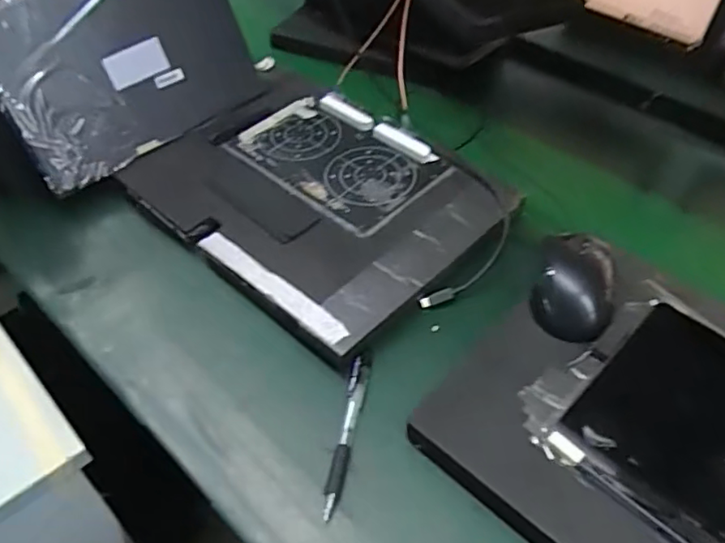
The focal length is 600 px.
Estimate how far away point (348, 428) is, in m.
0.446
